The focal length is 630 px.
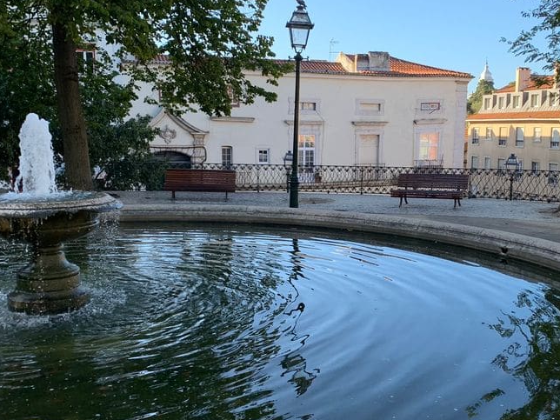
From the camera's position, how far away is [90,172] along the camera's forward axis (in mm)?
14366

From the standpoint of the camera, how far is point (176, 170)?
16.3 meters

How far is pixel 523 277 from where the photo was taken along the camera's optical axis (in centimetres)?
809

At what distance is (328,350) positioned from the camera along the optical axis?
5325 millimetres

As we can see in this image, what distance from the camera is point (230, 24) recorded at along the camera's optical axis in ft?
46.3

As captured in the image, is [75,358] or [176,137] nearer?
[75,358]

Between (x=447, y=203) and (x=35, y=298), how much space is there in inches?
481

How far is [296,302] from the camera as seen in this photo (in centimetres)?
682

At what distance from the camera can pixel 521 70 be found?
58851mm

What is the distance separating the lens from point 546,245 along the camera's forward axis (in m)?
8.76

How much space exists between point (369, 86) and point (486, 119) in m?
20.1

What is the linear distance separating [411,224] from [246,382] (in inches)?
278

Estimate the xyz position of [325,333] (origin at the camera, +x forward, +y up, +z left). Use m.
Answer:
(5.77, -1.14, -0.42)

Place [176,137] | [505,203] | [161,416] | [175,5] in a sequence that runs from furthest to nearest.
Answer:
[176,137]
[505,203]
[175,5]
[161,416]

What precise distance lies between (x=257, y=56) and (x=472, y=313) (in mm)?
10191

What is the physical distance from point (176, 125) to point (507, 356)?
3239 centimetres

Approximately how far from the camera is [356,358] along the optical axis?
5.16 meters

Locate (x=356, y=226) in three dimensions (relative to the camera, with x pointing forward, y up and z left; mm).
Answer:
(11869, -316, -1451)

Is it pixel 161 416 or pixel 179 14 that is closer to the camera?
pixel 161 416

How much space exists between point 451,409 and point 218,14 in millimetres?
11835

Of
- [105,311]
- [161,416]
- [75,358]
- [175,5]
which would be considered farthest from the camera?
[175,5]

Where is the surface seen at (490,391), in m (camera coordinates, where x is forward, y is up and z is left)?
(4.48, -1.34, -1.54)

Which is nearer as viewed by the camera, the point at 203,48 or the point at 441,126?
the point at 203,48
